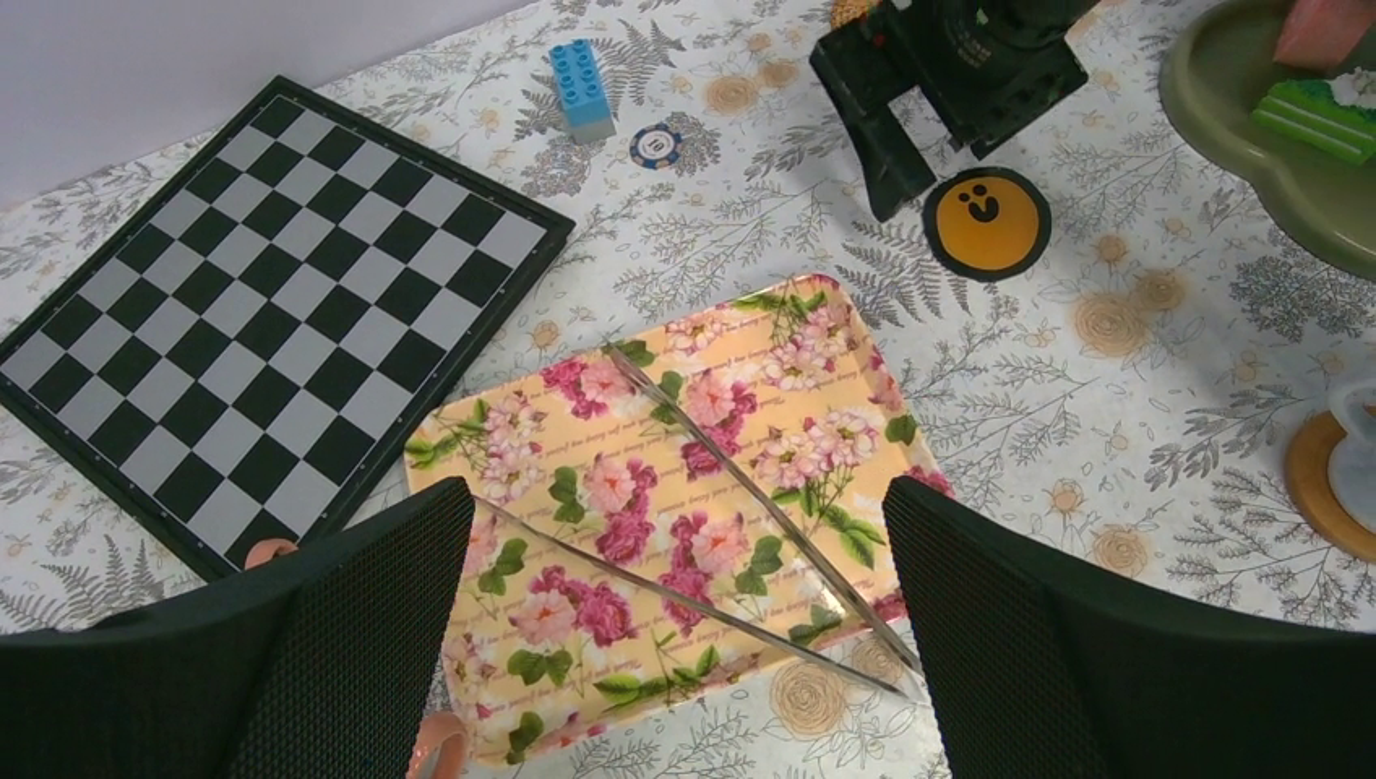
Prompt: Tell me if the smiley coaster at 987,211 would slide into a 6 cm opening without touching the sides.
Response: No.

Prompt: Can you measure the smooth round wooden coaster at 1339,526 to the smiley coaster at 987,211?
Response: 26.1 cm.

Prompt: Can you tell how far the smiley coaster at 987,211 is from the camera?
Response: 46.7 cm.

